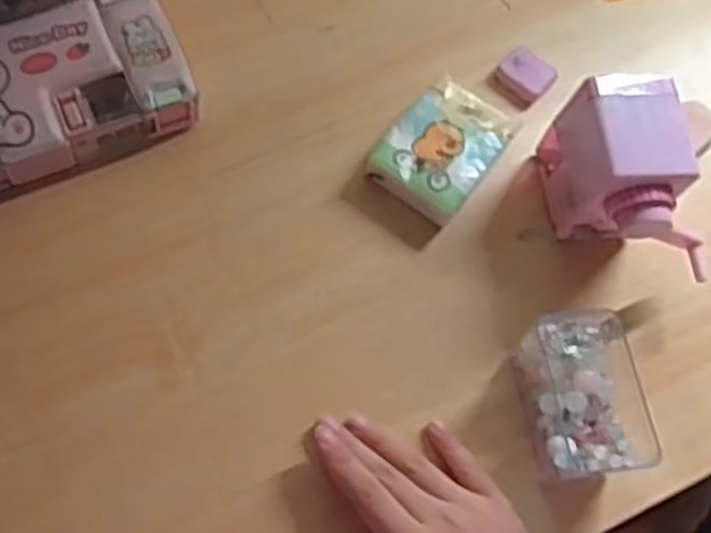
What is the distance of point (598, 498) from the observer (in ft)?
1.416

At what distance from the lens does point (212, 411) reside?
1.369ft

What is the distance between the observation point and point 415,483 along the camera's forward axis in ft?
1.323

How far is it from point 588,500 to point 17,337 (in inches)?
11.33

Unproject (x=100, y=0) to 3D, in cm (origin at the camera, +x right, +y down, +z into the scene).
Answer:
(-14.5, -15.1, 45.6)

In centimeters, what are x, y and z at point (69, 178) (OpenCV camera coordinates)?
(-15.7, -4.8, 44.8)

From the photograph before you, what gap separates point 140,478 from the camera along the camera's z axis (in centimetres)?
39.8

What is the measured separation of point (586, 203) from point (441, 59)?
13.3cm

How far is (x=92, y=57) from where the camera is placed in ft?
1.436

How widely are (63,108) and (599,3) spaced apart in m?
0.339

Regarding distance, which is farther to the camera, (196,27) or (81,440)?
(196,27)

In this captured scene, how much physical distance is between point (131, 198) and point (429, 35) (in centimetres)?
20.9

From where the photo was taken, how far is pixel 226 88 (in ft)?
1.567

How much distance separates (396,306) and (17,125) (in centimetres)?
22.1

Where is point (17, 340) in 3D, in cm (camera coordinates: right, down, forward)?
(-16.8, 3.8, 40.8)

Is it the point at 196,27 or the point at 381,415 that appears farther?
the point at 196,27

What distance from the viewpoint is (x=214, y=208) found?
455 millimetres

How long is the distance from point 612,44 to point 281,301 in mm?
265

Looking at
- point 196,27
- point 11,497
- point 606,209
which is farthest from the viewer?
point 196,27

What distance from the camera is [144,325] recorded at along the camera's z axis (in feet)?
1.394

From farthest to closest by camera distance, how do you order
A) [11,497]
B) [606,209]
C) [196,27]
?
[196,27]
[606,209]
[11,497]

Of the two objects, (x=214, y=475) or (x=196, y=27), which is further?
(x=196, y=27)

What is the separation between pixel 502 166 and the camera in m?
0.493
